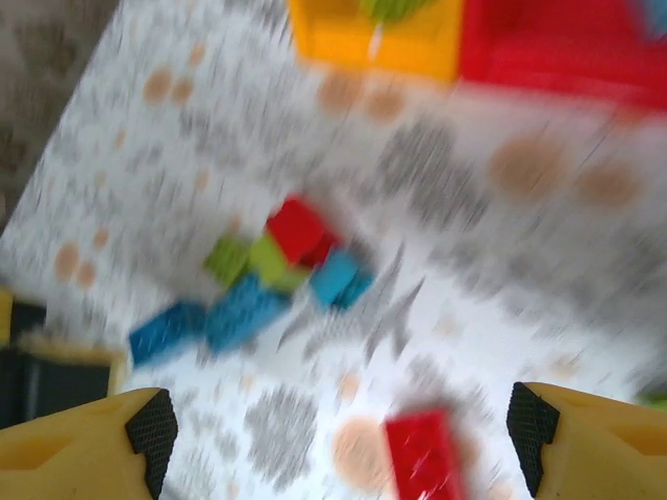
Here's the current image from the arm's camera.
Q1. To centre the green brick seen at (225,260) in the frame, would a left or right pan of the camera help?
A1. left

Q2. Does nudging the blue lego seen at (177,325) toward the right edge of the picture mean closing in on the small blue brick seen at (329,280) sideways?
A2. yes

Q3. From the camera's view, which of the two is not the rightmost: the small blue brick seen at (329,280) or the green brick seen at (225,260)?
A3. the green brick

